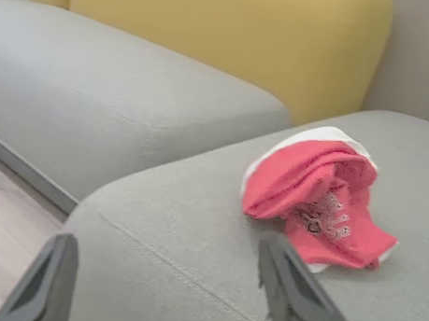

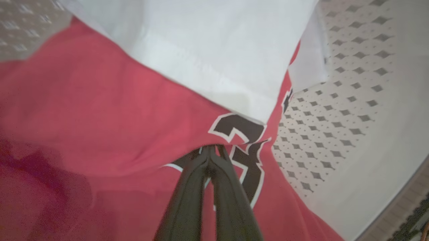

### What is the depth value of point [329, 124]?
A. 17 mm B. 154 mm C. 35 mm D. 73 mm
B

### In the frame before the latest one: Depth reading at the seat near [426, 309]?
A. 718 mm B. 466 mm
B

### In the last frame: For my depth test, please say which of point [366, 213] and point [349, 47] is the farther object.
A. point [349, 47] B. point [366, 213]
A

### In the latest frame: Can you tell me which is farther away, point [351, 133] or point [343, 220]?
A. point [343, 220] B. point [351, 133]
B

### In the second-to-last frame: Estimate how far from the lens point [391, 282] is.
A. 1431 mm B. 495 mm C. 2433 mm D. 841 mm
B

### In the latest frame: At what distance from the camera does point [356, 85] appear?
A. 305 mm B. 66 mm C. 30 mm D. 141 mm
D

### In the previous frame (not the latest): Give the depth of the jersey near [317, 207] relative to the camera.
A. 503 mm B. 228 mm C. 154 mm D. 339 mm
A

